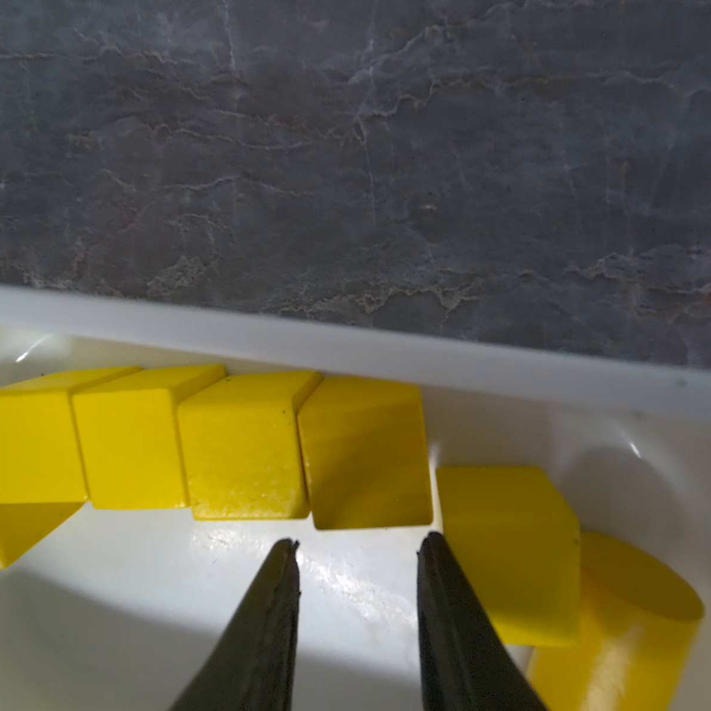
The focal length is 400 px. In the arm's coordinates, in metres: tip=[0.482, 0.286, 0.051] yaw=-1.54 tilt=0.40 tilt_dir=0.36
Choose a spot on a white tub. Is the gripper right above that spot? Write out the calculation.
White tub: pixel (127, 603)
Where the gripper would land: (369, 502)
Gap right in the image ≈ -0.089 m
Gap up in the image ≈ -0.043 m
Image right, in the arm's axes = (cos(yaw), sin(yaw)) = (cos(-1.54), sin(-1.54)) = (0.031, -1.000)
Image up, in the arm's axes = (-sin(yaw), cos(yaw)) = (1.000, 0.031)
Move = gap right * image right + gap up * image up = -0.089 * (0.031, -1.000) + (-0.043) * (1.000, 0.031) = (-0.046, 0.088) m
Goal = tip + move = (0.482, 0.286) + (-0.046, 0.088) = (0.436, 0.374) m
Length of the move = sqrt((-0.046)^2 + 0.088^2) = 0.099 m
Lined up (within 0.02 m)? 0.099 >= 0.02, so no
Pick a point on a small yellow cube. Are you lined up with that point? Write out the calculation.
Small yellow cube: pixel (238, 418)
Where the gripper would land: (369, 502)
Gap right in the image ≈ -0.030 m
Gap up in the image ≈ 0.033 m
Image right, in the arm's axes = (cos(yaw), sin(yaw)) = (cos(-1.54), sin(-1.54)) = (0.031, -1.000)
Image up, in the arm's axes = (-sin(yaw), cos(yaw)) = (1.000, 0.031)
Move = gap right * image right + gap up * image up = -0.030 * (0.031, -1.000) + 0.033 * (1.000, 0.031) = (0.032, 0.031) m
Goal = tip + move = (0.482, 0.286) + (0.032, 0.031) = (0.514, 0.317) m
Length of the move = sqrt(0.032^2 + 0.031^2) = 0.045 m
Lined up (within 0.02 m)? 0.045 >= 0.02, so no
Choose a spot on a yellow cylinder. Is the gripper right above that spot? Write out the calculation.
Yellow cylinder: pixel (641, 608)
Where the gripper would land: (369, 502)
Gap right in the image ≈ 0.068 m
Gap up in the image ≈ -0.009 m
Image right, in the arm's axes = (cos(yaw), sin(yaw)) = (cos(-1.54), sin(-1.54)) = (0.031, -1.000)
Image up, in the arm's axes = (-sin(yaw), cos(yaw)) = (1.000, 0.031)
Move = gap right * image right + gap up * image up = 0.068 * (0.031, -1.000) + (-0.009) * (1.000, 0.031) = (-0.007, -0.068) m
Goal = tip + move = (0.482, 0.286) + (-0.007, -0.068) = (0.475, 0.218) m
Length of the move = sqrt((-0.007)^2 + (-0.068)^2) = 0.068 m
Lined up (within 0.02 m)? 0.068 >= 0.02, so no
